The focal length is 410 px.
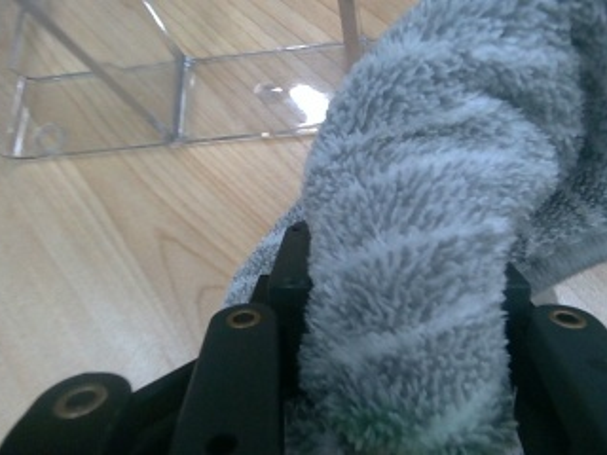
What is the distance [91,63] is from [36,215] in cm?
7.6

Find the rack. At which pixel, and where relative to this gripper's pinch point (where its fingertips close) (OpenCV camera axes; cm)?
(131,93), offset (-9.7, -6.7, 8.3)

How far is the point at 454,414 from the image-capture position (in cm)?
6.3

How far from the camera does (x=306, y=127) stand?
6.70 inches

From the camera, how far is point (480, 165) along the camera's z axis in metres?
0.066

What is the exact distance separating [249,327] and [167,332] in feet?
0.320

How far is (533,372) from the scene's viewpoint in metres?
0.061

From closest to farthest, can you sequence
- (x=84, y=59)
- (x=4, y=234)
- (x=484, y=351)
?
(x=484, y=351)
(x=4, y=234)
(x=84, y=59)

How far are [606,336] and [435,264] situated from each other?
0.098ft

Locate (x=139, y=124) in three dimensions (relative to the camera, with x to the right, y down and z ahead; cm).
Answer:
(-7.1, -4.6, 18.8)

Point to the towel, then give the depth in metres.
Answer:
(435, 171), 0.067 metres

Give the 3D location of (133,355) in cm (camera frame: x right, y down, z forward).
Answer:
(-6.2, 4.7, 15.7)

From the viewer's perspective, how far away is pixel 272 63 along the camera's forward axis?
184 mm

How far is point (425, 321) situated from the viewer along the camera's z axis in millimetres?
65

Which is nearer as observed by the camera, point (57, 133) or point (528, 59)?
point (528, 59)

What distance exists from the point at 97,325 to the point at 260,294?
0.346 feet

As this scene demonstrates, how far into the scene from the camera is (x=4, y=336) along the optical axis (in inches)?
6.73

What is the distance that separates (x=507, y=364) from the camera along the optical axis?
0.067m

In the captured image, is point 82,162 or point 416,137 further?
point 82,162
